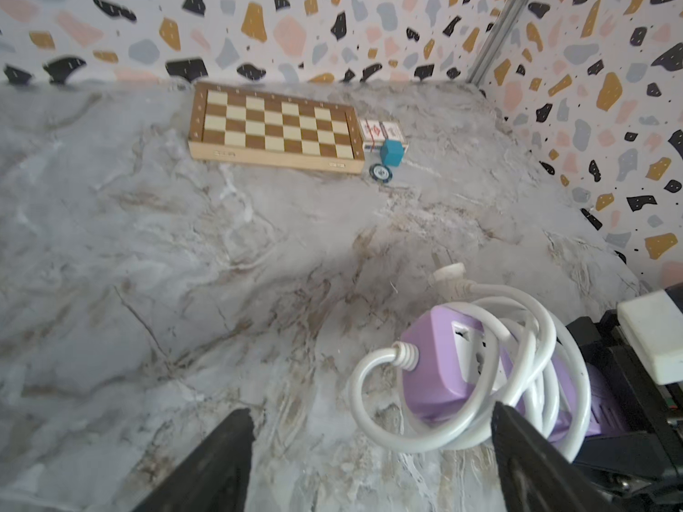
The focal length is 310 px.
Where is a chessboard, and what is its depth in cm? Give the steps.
Pixel: (249, 127)
Edges: (191, 119), (360, 135)
Apparent span = sqrt((360 - 191)**2 + (135 - 119)**2) = 170 px
Physical span ~ 23.6 cm
Depth = focal length * physical span / apparent span = 310 * 23.6 / 170 = 43.0 cm
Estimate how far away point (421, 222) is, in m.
0.484
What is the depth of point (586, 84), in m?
0.631
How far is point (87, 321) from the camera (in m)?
0.287
